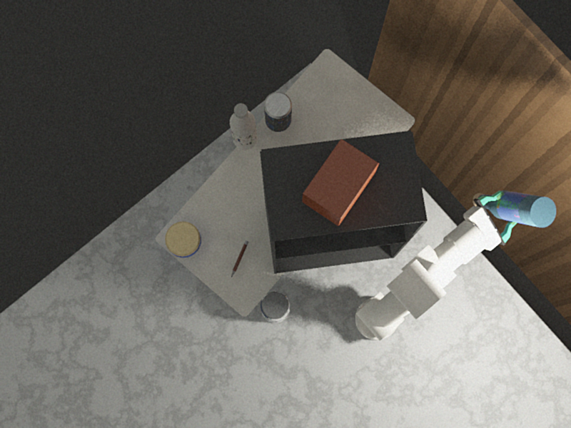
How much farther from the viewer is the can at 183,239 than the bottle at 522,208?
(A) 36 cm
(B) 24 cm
(A) 36 cm
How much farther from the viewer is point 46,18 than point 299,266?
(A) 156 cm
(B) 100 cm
(B) 100 cm
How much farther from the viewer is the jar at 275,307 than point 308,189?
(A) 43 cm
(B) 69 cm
(A) 43 cm
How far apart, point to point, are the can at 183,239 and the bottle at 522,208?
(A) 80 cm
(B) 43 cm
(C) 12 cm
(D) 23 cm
(A) 80 cm
